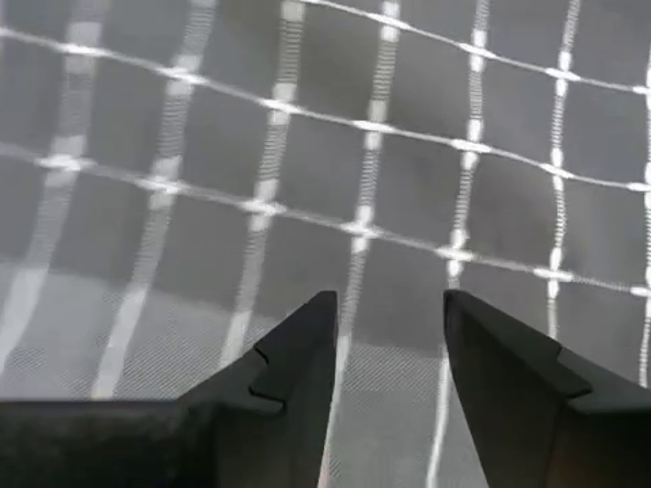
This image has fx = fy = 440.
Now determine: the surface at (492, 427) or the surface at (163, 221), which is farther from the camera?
the surface at (163, 221)
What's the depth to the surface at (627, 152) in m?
0.146 m
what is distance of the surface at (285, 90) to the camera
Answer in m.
0.145 m
